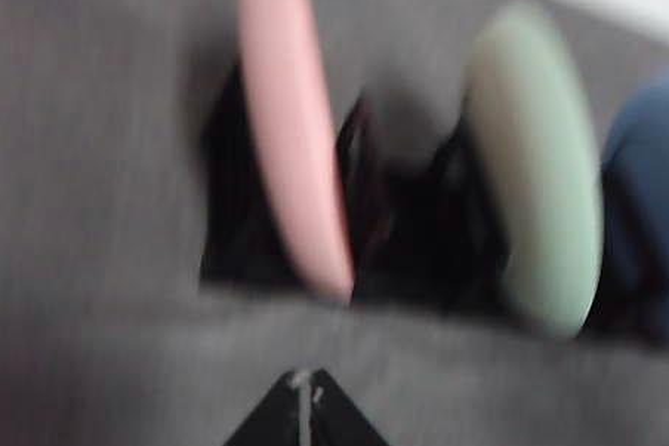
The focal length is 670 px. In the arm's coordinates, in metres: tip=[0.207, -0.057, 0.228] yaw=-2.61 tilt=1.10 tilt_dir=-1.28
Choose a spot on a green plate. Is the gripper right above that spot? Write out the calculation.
Green plate: at (539, 165)
Where the gripper would land: below the picture
Gap right in the picture ≈ 0.151 m
Gap up in the picture ≈ 0.176 m
Picture right, in the arm's axes = (cos(yaw), sin(yaw)) = (cos(-2.61), sin(-2.61)) = (-0.862, -0.507)
Picture up, in the arm's axes = (-sin(yaw), cos(yaw)) = (0.507, -0.862)
Move = gap right · picture right + gap up · picture up = 0.151 · (-0.862, -0.507) + 0.176 · (0.507, -0.862) = (-0.041, -0.228) m
Target = tip + move = (0.207, -0.057) + (-0.041, -0.228) = (0.166, -0.285) m
Length of the move = √((-0.041)² + (-0.228)²) = 0.232 m
Lined up (within 0.02 m)? 0.232 ≥ 0.02, so no
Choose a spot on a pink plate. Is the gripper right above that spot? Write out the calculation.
Pink plate: at (292, 180)
Where the gripper would land: below the picture
Gap right in the picture ≈ 0.033 m
Gap up in the picture ≈ 0.143 m
Picture right, in the arm's axes = (cos(yaw), sin(yaw)) = (cos(-2.61), sin(-2.61)) = (-0.862, -0.507)
Picture up, in the arm's axes = (-sin(yaw), cos(yaw)) = (0.507, -0.862)
Move = gap right · picture right + gap up · picture up = 0.033 · (-0.862, -0.507) + 0.143 · (0.507, -0.862) = (0.044, -0.140) m
Target = tip + move = (0.207, -0.057) + (0.044, -0.140) = (0.251, -0.197) m
Length of the move = √(0.044² + (-0.140)²) = 0.147 m
Lined up (within 0.02 m)? 0.147 ≥ 0.02, so no
